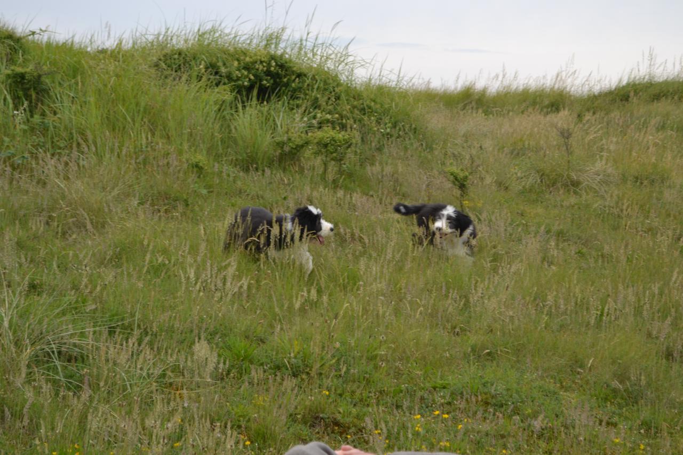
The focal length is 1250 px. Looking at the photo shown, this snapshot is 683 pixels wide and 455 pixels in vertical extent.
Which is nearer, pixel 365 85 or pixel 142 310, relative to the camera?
pixel 142 310

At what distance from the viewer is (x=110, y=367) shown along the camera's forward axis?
6.86m

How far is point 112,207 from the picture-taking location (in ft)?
40.2

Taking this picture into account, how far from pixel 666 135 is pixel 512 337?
13.5 metres

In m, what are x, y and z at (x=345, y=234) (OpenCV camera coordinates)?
(0.04, 0.07, 13.27)

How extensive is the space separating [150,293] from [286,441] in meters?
2.62

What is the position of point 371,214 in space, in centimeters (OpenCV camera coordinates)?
(34, -15, 1425)

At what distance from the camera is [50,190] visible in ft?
41.5

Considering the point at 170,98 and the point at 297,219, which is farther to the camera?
the point at 170,98

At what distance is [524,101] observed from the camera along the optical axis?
2739cm

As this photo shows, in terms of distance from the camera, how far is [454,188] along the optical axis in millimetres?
16234

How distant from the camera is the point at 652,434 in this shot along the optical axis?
7.14 m

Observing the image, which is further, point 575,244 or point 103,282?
point 575,244

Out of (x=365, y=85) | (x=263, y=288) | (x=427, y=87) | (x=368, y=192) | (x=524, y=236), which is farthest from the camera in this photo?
(x=427, y=87)

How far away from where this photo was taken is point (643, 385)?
802 centimetres

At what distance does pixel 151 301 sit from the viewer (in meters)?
8.65

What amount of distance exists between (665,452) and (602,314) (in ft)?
12.4

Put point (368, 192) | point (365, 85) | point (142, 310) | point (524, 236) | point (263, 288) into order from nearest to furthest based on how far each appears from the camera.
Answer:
point (142, 310), point (263, 288), point (524, 236), point (368, 192), point (365, 85)

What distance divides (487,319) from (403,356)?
118cm

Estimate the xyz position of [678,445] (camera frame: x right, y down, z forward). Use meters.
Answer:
(1.88, 1.22, 6.93)

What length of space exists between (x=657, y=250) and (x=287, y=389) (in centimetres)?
673

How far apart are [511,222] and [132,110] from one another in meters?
4.98

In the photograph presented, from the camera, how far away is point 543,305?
10266mm
